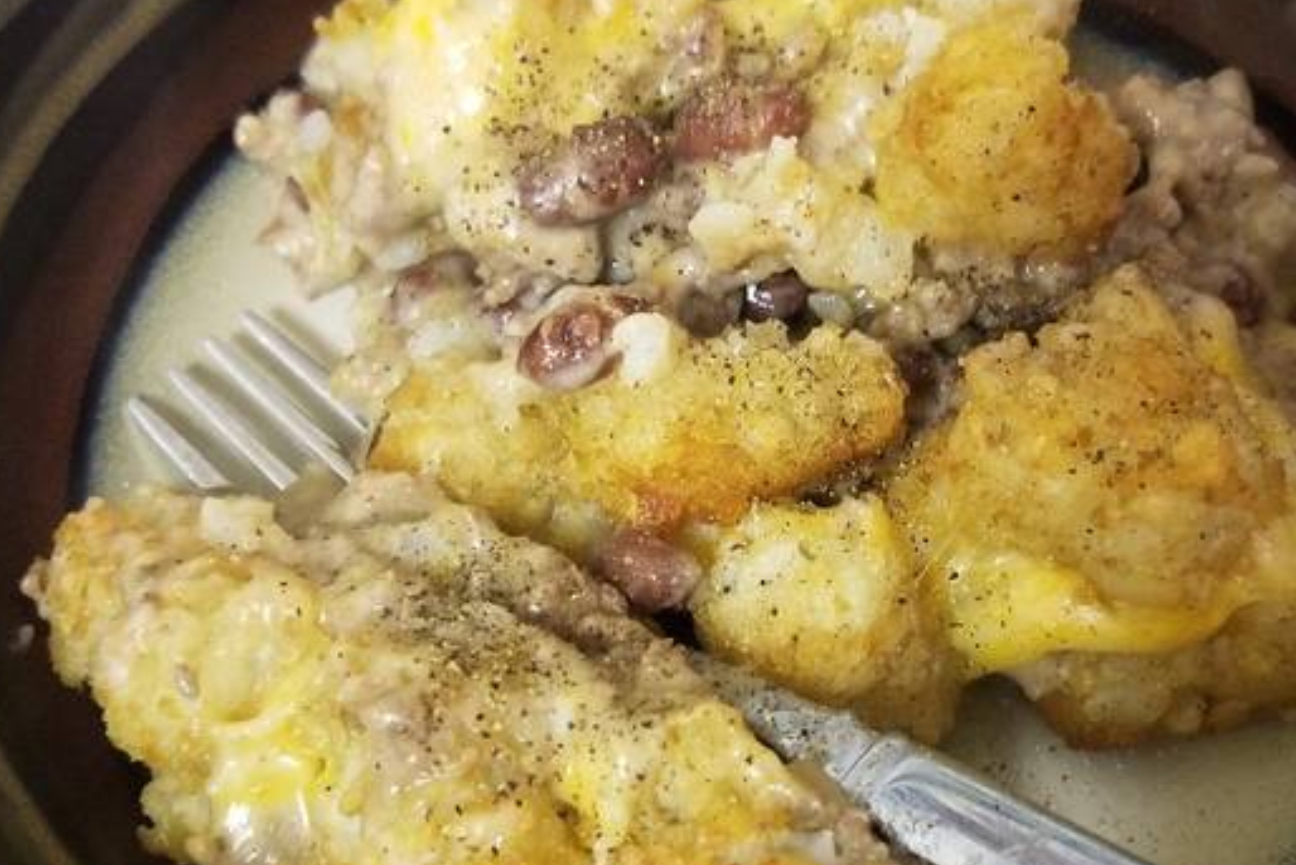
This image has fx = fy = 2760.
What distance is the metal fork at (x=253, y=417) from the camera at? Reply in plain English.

Roughly 0.361 metres.

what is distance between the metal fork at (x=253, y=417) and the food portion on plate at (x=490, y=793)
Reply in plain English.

Approximately 0.081 metres.

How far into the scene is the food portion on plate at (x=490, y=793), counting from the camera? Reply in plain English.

0.304 metres.

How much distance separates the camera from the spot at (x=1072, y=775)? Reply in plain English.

The depth is 0.337 metres.

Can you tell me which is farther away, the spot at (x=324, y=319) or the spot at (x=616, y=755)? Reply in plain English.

Looks like the spot at (x=324, y=319).

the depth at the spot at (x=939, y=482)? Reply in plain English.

Roughly 0.331 metres.

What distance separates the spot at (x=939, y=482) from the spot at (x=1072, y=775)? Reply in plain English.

Somewhere around 0.040 metres.

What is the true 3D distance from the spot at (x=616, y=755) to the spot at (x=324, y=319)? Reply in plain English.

About 0.095 metres apart.

